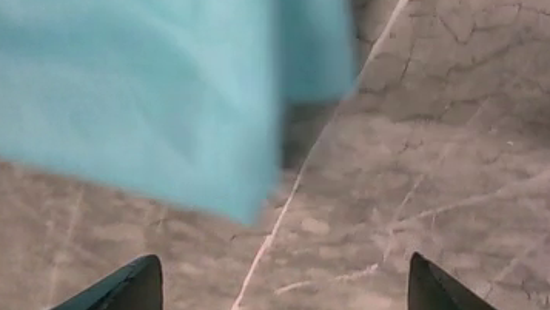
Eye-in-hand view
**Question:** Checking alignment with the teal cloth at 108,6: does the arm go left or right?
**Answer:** left

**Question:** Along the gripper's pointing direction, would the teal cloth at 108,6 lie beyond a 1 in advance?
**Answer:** yes

